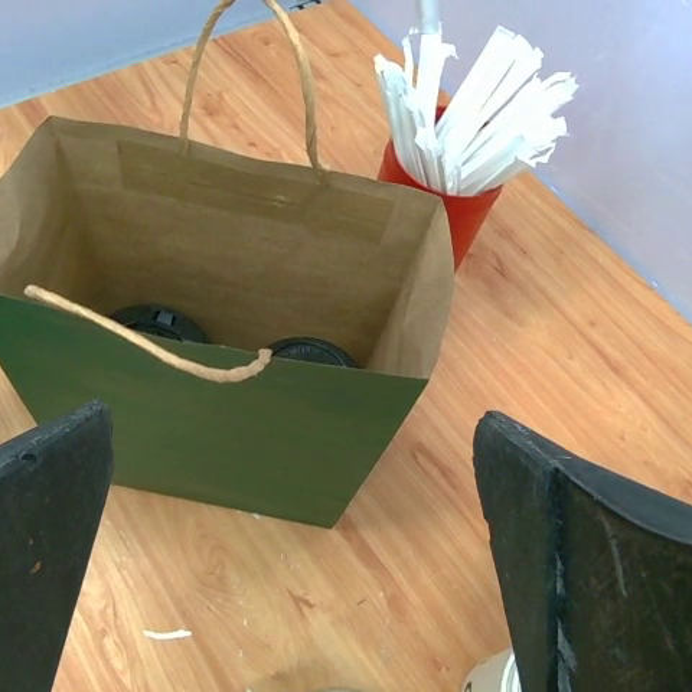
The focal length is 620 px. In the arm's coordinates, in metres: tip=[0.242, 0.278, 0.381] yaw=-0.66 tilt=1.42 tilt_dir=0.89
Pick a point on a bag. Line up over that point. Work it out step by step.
Bag: at (130, 216)
Going straight down, the gripper lands at: (236, 616)
Error right in the image: about -0.085 m
Error up in the image: about 0.194 m
Image right, in the arm's axes = (cos(yaw), sin(yaw)) = (cos(-0.66), sin(-0.66)) = (0.790, -0.613)
Image up, in the arm's axes = (-sin(yaw), cos(yaw)) = (0.613, 0.790)
Move = error right * image right + error up * image up = -0.085 * (0.790, -0.613) + 0.194 * (0.613, 0.790) = (0.052, 0.205) m
Goal = tip + move = (0.242, 0.278) + (0.052, 0.205) = (0.294, 0.483) m
Distance to move = sqrt(0.052^2 + 0.205^2) = 0.211 m
Already lined up (within 0.02 m)? 0.211 >= 0.02, so no
